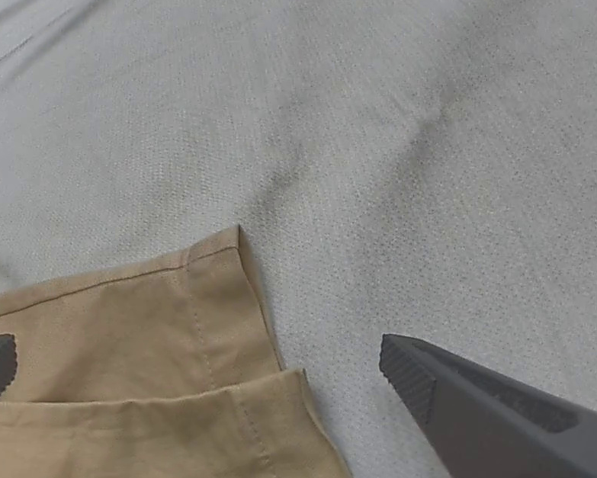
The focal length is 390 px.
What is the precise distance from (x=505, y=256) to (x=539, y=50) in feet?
0.311

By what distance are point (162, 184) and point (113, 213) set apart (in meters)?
0.029

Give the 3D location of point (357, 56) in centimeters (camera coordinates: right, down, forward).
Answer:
(3.1, -8.5, 17.8)

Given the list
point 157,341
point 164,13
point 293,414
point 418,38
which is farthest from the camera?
point 164,13

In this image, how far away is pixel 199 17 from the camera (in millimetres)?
234

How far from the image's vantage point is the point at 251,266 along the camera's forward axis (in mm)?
147

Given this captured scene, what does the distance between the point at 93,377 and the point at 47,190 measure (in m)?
0.126

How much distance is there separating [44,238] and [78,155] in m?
0.056

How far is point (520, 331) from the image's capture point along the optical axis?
0.115 meters

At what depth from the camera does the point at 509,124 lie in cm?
14.2

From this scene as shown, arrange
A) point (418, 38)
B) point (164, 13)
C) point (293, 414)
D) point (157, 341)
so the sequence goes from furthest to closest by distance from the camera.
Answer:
point (164, 13) > point (418, 38) > point (157, 341) > point (293, 414)

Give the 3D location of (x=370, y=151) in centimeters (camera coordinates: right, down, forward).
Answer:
(2.9, -3.3, 15.5)

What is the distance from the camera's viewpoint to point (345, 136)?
0.530 ft

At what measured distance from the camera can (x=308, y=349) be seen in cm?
13.0

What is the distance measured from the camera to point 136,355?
137mm

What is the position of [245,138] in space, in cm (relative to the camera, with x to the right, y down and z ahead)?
(-2.3, -4.6, 17.6)

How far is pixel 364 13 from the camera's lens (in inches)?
7.45

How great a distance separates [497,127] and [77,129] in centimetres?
23.3

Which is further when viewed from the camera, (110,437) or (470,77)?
(470,77)

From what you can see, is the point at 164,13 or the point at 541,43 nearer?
the point at 541,43

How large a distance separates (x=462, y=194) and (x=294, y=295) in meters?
0.067

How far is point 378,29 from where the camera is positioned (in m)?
0.182
